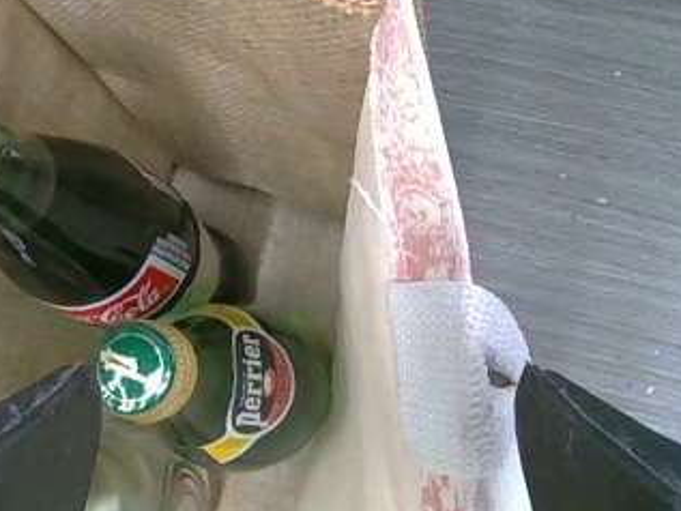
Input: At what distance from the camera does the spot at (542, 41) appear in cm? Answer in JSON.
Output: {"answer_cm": 42.3}
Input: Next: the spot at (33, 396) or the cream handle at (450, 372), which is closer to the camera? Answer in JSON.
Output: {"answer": "spot at (33, 396)"}
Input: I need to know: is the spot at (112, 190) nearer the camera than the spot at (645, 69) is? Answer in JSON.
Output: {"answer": true}
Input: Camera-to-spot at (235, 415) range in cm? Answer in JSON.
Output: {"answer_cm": 27.3}
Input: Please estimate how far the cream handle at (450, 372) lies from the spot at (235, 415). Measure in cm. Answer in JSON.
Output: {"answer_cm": 12.7}
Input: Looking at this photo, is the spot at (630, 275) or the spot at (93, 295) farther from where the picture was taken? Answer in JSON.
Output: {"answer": "spot at (630, 275)"}
